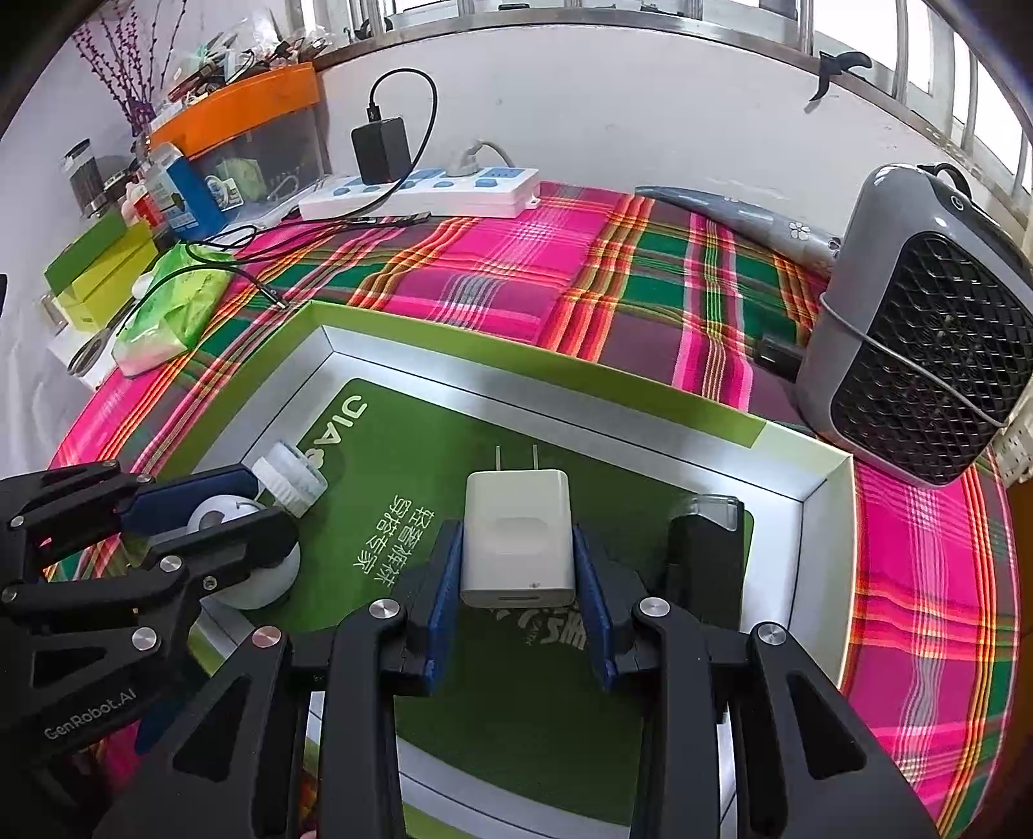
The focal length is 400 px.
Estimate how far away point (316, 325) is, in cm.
17.7
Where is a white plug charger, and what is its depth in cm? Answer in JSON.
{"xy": [517, 536], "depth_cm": 11.1}
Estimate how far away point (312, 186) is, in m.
0.48
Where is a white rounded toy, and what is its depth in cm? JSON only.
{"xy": [259, 575], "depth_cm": 10.6}
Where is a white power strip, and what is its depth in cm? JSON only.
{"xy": [420, 188], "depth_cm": 29.8}
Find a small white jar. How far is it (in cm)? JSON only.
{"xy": [291, 478], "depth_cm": 12.3}
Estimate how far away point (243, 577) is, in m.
0.09
